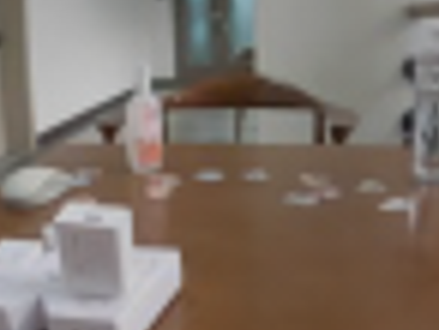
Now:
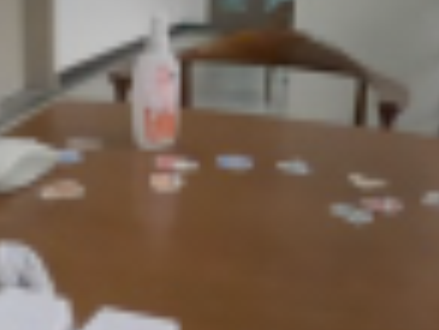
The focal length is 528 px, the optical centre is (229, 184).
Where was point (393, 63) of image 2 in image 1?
[347, 95]
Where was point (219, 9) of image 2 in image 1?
[185, 63]
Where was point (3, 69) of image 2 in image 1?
out of view
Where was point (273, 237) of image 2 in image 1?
[242, 217]
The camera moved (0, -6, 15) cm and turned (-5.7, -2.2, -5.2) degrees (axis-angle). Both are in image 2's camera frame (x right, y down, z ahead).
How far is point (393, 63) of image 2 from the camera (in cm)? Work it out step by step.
Match in image 1: (347, 95)
Lens distortion: too large to triangulate
Estimated depth: about 153.2 cm
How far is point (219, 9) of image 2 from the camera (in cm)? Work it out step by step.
Match in image 1: (185, 63)
Lens distortion: too large to triangulate
Estimated depth: about 732.2 cm
